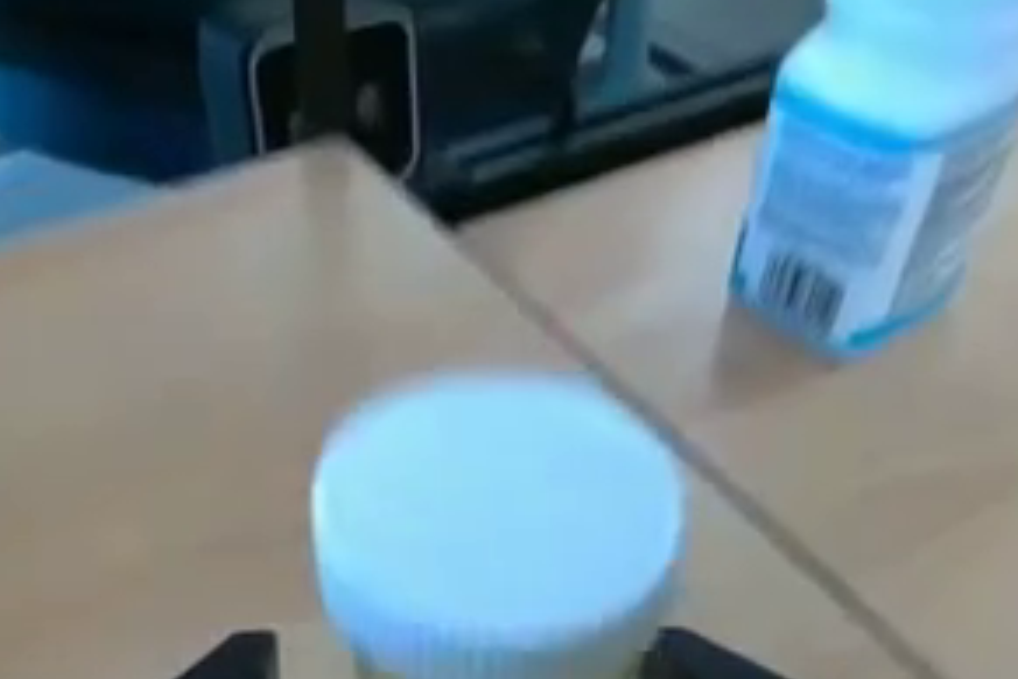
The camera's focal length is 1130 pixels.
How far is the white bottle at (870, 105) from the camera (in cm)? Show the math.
Actual span: about 4.8 cm
Opposite edges: (782, 72), (1001, 156)
Span in the image = sqrt((1001 - 782)^2 + (156 - 72)^2) = 235 px
Distance from the camera = focal length * actual span / span in the image = 1130 * 4.8 / 235 = 23.1 cm
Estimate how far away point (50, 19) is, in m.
0.969
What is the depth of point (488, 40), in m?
0.849
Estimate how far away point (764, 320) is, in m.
0.261
